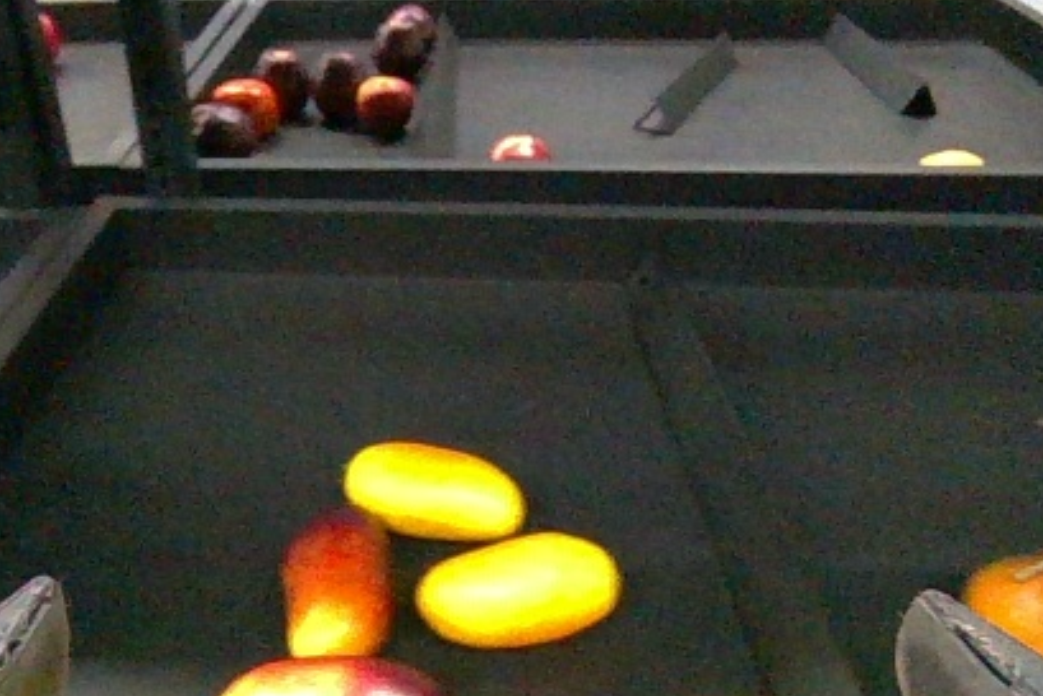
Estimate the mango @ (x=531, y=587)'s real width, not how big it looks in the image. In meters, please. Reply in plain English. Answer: It's about 0.062 m across.
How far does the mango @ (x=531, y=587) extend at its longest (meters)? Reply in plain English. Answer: Roughly 0.116 m.
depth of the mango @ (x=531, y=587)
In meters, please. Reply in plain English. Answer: 0.581 m.
